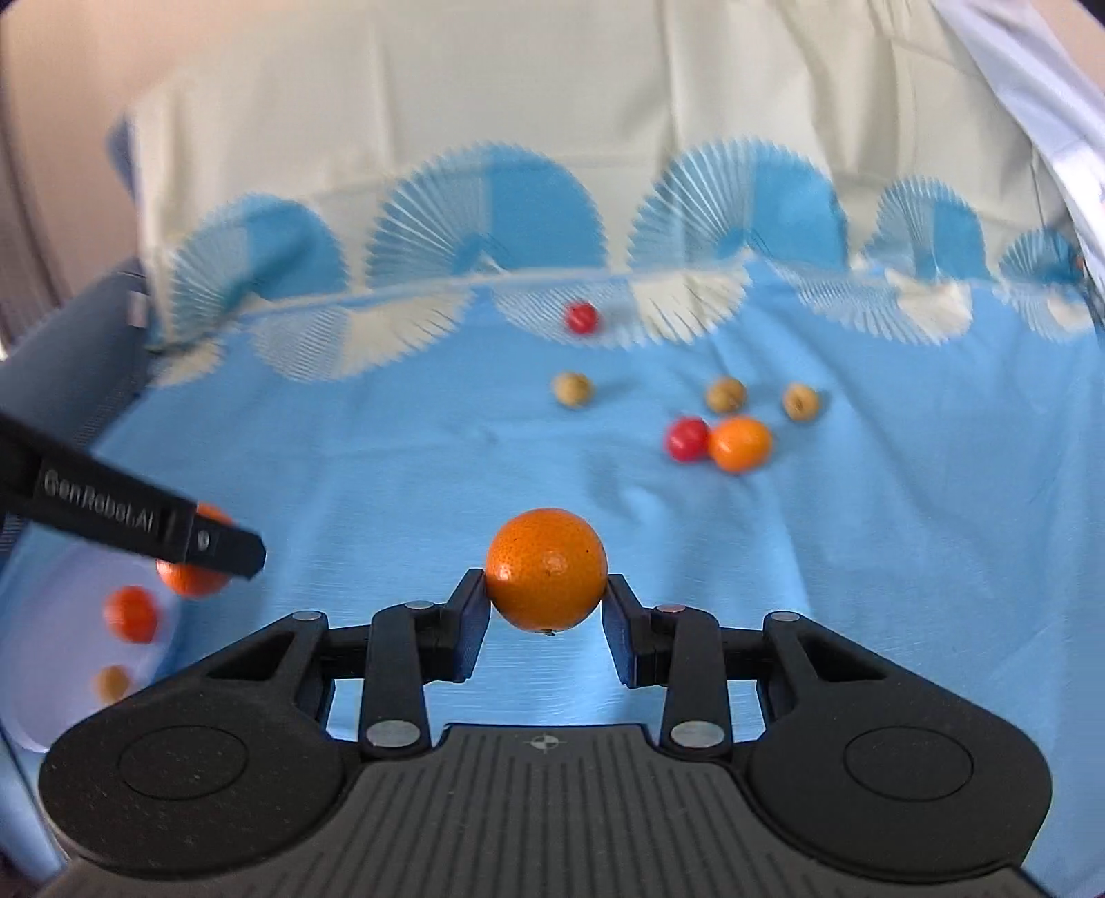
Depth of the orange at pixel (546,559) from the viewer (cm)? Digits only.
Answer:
12.6
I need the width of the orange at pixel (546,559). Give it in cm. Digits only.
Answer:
3.1
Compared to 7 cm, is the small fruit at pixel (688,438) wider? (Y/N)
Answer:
N
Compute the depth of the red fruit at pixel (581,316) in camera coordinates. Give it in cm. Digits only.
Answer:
44.5
